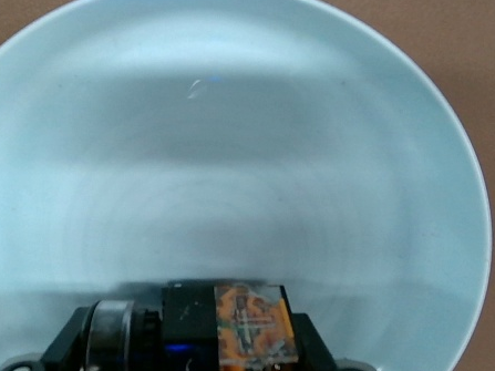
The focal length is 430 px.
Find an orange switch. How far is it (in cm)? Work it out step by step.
Pixel: (239, 338)
Edge pixels: (218, 345), (294, 364)
Size in the image = √((294 - 218)² + (364 - 345)²) = 78 px
Physical size ≈ 2.4 cm
Depth = focal length · physical size / size in the image = 430 · 2.4 / 78 = 13.2 cm
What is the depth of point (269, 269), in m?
0.159
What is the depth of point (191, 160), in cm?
14.6
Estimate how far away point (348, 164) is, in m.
0.147
